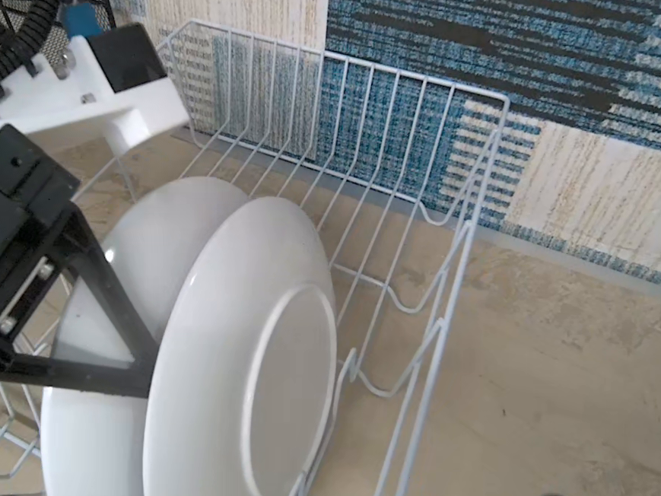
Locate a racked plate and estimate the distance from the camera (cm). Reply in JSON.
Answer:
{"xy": [89, 469], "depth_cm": 20.1}

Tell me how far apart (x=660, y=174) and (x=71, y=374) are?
1.562 feet

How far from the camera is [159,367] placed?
200 millimetres

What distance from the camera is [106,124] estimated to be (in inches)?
8.18

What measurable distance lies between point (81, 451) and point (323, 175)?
402mm

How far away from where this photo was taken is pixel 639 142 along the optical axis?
1.482 feet

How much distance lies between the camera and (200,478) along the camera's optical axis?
22.0cm

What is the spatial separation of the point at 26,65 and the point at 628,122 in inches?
17.47

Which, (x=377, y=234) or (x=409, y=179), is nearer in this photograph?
(x=377, y=234)

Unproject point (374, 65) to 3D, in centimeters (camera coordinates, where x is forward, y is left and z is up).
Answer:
(48.9, -3.9, 16.1)

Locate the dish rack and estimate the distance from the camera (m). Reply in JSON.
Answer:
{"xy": [397, 138], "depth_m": 0.532}

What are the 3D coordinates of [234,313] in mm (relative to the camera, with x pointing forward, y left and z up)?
(231, 45, -28)

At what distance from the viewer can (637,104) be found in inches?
17.09

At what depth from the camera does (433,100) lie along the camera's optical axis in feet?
1.616

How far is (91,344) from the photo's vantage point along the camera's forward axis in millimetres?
197

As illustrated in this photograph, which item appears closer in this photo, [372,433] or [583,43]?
[372,433]

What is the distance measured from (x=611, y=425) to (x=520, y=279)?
0.435ft

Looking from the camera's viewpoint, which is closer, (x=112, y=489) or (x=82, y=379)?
(x=82, y=379)

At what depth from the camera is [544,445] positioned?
1.284 ft
